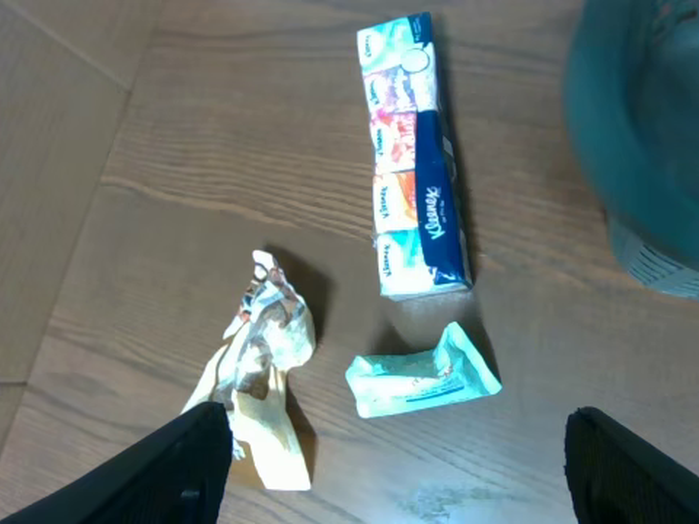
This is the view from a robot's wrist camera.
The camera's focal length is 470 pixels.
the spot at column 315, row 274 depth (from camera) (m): 0.490
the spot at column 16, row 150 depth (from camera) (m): 0.542
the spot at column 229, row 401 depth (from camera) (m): 0.442
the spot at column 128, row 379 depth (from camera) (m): 0.550
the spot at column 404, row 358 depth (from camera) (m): 0.416
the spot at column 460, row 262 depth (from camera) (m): 0.386
